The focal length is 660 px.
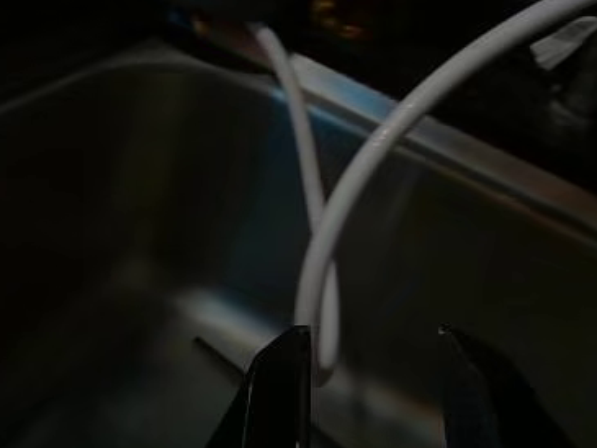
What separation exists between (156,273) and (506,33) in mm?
298

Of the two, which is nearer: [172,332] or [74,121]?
[74,121]

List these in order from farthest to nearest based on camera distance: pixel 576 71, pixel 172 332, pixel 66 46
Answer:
pixel 172 332, pixel 576 71, pixel 66 46

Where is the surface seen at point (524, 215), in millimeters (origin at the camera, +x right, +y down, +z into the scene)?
(137, -5, 398)

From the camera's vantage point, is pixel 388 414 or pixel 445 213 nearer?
pixel 445 213

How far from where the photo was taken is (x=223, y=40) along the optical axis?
16.41 inches

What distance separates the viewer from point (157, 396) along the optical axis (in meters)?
0.454

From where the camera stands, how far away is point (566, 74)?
1.377 feet

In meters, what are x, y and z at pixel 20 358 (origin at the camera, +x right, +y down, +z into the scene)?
(-0.170, 0.083, 0.410)

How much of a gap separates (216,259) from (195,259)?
0.015 meters

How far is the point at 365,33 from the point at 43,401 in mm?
312

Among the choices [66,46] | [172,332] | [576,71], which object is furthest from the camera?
[172,332]

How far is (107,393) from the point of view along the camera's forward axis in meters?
0.440

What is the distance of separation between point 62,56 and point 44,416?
0.218 m

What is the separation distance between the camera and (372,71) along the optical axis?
0.421 m

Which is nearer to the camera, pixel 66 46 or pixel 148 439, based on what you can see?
pixel 66 46

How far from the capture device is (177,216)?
0.449 metres

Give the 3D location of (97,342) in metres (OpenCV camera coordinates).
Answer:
(-0.137, 0.081, 0.454)

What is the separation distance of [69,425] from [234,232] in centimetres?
16.3

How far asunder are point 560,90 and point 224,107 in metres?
0.218

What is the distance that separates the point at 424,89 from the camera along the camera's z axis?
0.935ft

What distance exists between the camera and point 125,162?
1.340 ft

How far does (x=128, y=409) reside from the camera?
0.439m
